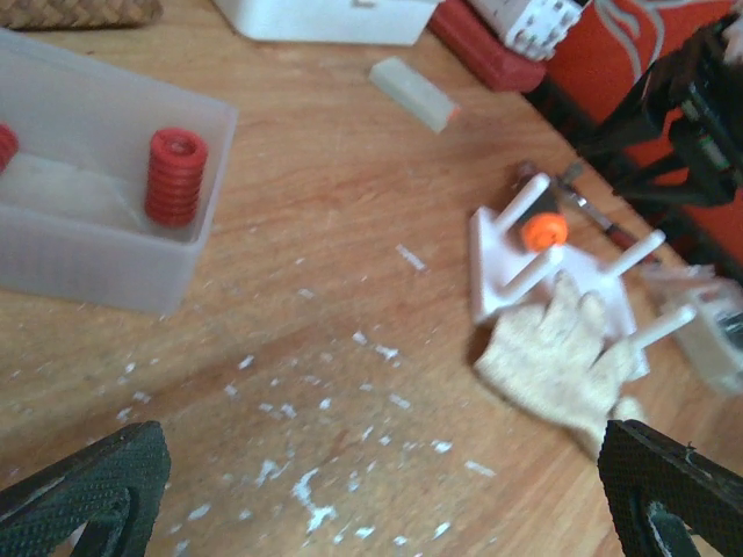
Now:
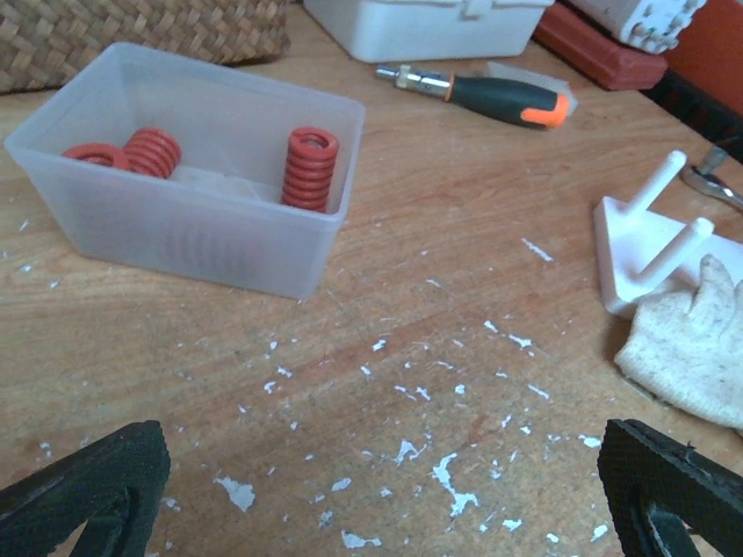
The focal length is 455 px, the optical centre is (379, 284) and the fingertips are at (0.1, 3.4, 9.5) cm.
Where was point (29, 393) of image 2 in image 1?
out of view
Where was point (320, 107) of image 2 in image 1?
[188, 108]
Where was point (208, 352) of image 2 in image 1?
[52, 379]
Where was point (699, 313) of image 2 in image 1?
[547, 325]
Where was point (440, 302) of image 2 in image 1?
[312, 314]
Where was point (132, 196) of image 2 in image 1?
out of view
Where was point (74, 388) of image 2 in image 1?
out of view
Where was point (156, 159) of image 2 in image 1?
out of view
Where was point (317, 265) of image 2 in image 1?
[179, 286]
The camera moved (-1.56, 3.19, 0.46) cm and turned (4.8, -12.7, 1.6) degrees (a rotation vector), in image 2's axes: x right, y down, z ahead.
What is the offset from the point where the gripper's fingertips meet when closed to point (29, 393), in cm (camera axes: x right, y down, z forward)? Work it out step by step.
Same point in image 1: out of view, so can't triangulate
Estimated depth ≈ 19.2 cm
Right of the camera ≈ -15.0 cm
Down from the camera ≈ 4.7 cm
From the fingertips = (right, down, depth) − fingertips = (-15.0, 4.7, 19.2) − (0.1, 3.4, 9.5) = (-15.1, 1.3, 9.7) cm
Between the fingers? no
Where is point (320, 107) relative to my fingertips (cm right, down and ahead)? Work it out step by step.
Same point in image 1: (188, 108)
Lens distortion: small
Without the rotation = (188, 108) rotated by (-4.8, 12.7, -1.6) degrees = (298, 164)
Disparity in y = 164 − 107 = 57 px
Pixels from centre = 164 − 284 = -120 px
Depth = (focal length × move down − pixels from centre × move ahead) / disparity = (455 × 3.19 − (-120) × 0.46) / 57 = (1451.45 − (-55.2)) / 57 = 1506.65 / 57 = 26.4 cm
Right of the camera = (x − centre x) × depth / focal length = (320 − 379) × 26.4 / 455 = -3.4 cm
Down from the camera = (y − centre y) × depth / focal length = (107 − 284) × 26.4 / 455 = -10.3 cm
From the fingertips = (right, down, depth) − fingertips = (-3.4, -10.3, 26.4) − (0.1, 3.4, 9.5) = (-3.5, -13.7, 16.9) cm
Between the fingers? no
